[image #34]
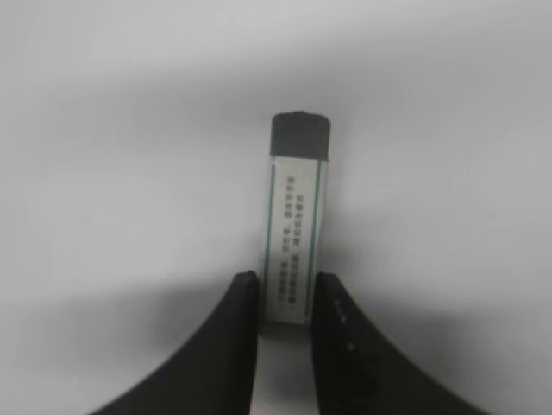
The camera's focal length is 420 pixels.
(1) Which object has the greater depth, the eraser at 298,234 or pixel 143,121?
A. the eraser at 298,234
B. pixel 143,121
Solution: B. pixel 143,121
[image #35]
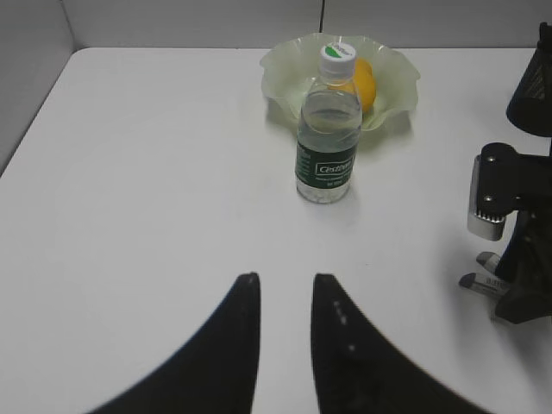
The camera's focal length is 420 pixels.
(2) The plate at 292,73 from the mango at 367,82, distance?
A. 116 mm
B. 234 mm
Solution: A. 116 mm
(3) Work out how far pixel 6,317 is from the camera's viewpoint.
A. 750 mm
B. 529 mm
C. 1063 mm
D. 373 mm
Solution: D. 373 mm
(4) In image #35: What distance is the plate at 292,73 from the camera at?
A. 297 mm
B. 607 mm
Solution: B. 607 mm
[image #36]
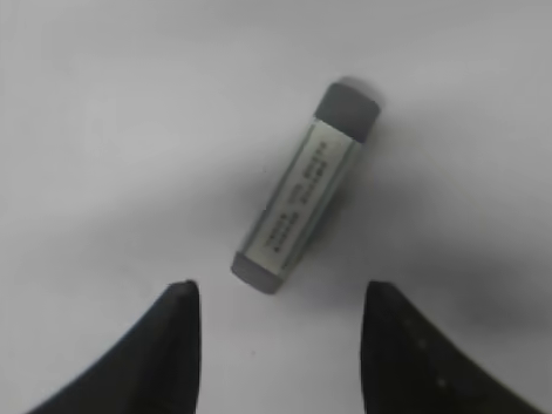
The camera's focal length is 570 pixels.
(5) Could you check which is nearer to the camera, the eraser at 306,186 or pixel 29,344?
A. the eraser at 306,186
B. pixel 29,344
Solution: A. the eraser at 306,186
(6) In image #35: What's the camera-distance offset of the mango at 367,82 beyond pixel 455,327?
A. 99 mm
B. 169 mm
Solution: B. 169 mm
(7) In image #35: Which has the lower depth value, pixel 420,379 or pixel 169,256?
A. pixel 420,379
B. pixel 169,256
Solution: A. pixel 420,379
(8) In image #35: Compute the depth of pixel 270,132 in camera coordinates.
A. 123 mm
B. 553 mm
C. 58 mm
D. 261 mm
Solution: B. 553 mm
